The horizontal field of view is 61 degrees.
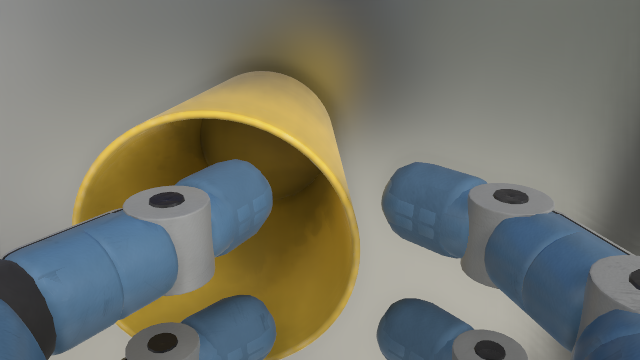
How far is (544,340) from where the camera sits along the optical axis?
26.5 cm

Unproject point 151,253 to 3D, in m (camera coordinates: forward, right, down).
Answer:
(0.093, -0.029, 0.013)

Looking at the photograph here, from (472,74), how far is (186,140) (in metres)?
0.12

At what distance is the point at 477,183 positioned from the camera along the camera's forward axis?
11.3 centimetres

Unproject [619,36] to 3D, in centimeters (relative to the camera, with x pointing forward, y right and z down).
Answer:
(21.3, 11.7, -5.6)

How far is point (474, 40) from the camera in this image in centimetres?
21.5

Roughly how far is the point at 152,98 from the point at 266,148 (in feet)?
0.17

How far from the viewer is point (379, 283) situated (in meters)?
0.26

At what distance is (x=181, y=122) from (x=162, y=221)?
0.335 ft

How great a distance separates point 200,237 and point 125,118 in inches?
5.80

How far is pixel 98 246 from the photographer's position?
0.09m

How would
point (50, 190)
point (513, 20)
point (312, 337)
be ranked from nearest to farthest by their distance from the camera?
point (312, 337) → point (513, 20) → point (50, 190)

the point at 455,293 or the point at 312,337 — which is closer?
the point at 312,337

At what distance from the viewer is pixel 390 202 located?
0.394 feet

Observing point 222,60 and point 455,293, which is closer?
point 222,60

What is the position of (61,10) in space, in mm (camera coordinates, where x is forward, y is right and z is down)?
(217, -102, -67)

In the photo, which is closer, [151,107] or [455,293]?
[151,107]

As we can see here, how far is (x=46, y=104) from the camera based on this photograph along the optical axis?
231 mm

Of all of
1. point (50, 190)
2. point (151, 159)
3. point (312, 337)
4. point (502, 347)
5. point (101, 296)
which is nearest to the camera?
point (101, 296)

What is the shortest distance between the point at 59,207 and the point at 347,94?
140 mm

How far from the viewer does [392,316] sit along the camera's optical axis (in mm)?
134

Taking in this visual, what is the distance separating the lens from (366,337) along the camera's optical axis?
0.879 ft

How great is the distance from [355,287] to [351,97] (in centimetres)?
9.1
